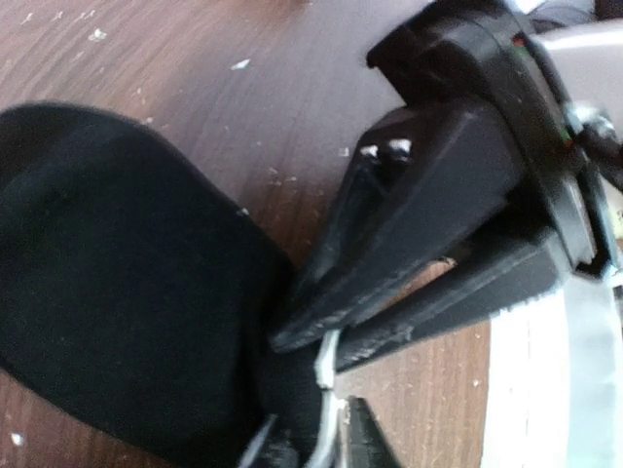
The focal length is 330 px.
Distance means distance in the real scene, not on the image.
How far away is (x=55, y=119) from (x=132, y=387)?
8.2cm

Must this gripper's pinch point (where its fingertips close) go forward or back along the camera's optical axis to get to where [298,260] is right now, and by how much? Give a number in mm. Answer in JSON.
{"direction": "forward", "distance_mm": 23}

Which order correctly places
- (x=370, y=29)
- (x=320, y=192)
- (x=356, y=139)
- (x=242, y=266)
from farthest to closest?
(x=370, y=29) → (x=356, y=139) → (x=320, y=192) → (x=242, y=266)

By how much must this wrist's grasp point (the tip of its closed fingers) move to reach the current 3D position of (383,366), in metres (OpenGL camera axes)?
(0.024, 0.004, -0.028)

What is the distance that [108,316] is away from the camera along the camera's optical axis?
0.07 meters

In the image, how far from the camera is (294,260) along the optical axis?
116 millimetres

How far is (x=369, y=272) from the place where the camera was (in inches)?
2.87

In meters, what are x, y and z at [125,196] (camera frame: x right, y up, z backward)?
(-0.057, 0.014, -0.083)

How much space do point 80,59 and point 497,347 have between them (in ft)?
0.83

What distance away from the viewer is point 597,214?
0.240ft

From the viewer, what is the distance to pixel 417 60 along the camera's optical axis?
6.7cm

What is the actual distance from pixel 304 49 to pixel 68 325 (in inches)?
6.65

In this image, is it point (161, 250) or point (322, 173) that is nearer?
point (161, 250)

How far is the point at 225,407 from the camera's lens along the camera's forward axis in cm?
8.0

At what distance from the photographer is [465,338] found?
0.507 feet

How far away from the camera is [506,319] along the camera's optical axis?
183mm

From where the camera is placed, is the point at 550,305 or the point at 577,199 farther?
the point at 550,305

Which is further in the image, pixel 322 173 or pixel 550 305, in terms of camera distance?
pixel 550 305

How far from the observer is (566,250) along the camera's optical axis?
0.07 meters

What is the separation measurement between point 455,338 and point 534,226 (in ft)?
0.31

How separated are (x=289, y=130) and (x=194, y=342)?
94 millimetres

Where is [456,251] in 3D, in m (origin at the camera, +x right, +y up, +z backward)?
(0.040, -0.002, -0.092)

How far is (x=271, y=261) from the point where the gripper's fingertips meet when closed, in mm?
51

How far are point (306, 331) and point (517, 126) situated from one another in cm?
7.0

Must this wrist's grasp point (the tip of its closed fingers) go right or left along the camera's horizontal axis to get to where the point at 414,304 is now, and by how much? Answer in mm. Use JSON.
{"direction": "right", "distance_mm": 23}

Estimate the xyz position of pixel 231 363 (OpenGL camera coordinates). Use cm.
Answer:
(-2.5, -3.4, -8.6)

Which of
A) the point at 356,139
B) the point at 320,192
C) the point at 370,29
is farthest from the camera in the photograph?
the point at 370,29
